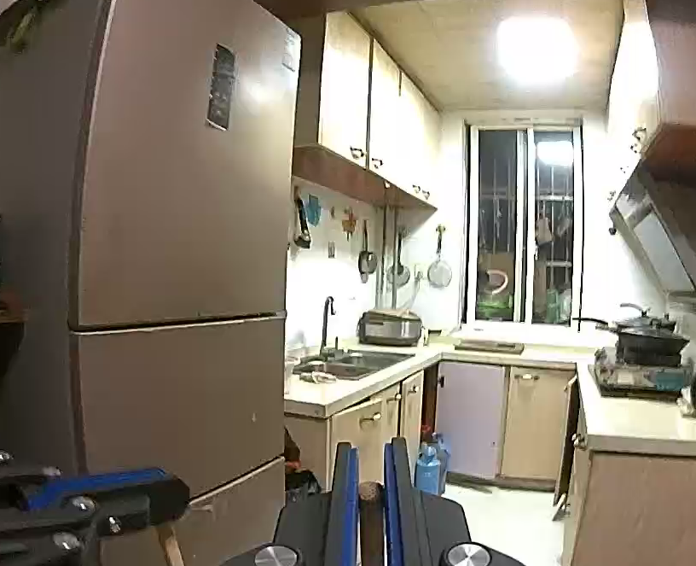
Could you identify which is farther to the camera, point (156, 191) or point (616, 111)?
point (616, 111)

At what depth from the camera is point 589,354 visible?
273.1 centimetres

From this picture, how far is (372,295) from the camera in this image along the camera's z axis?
336.3cm

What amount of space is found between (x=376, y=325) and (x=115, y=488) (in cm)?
297.8

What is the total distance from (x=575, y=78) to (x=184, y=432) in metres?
2.64

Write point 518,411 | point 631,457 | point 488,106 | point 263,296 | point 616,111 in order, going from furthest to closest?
point 488,106 → point 518,411 → point 616,111 → point 631,457 → point 263,296

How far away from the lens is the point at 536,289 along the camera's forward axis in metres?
3.30

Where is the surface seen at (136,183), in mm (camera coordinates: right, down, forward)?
(-353, -168, 818)

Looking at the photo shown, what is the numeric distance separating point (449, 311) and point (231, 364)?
2.49 meters

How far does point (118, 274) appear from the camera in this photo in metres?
0.80

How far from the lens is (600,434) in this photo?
1293 millimetres

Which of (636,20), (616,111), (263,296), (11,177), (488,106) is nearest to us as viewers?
(11,177)

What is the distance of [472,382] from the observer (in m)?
2.85

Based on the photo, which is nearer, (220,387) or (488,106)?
(220,387)

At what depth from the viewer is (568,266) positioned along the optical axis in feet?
10.55

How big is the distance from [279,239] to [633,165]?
1.42 m

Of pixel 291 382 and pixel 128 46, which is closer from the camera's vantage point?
pixel 128 46

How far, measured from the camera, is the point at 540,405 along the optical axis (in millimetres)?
2665

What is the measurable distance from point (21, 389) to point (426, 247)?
2846 millimetres

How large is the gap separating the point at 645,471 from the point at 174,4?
5.199 feet

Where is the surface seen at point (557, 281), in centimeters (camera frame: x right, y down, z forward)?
(136.1, -2.3, 324.4)

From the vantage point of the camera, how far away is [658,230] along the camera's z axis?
197.9 cm

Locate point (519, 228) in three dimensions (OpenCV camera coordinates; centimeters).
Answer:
(112.6, -36.8, 332.8)
